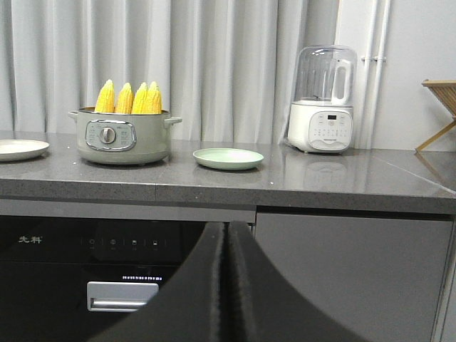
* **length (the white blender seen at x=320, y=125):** 0.359 m
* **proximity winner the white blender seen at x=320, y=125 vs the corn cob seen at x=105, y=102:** The corn cob
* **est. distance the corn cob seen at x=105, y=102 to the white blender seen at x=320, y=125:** 0.680 m
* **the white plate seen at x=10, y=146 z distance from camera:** 1.008 m
